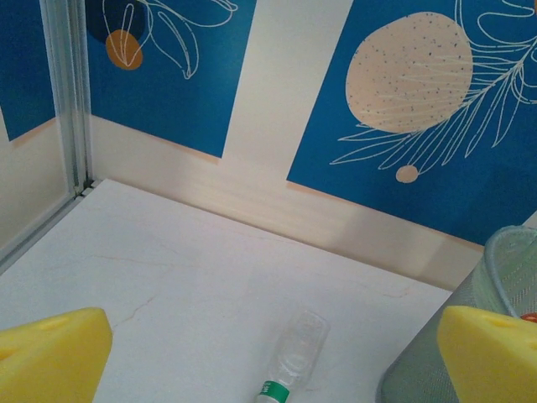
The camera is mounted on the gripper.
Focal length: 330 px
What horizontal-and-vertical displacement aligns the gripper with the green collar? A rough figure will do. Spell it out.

Zero centimetres to the right; thirty-one centimetres down.

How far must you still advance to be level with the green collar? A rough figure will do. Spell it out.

Nineteen centimetres.

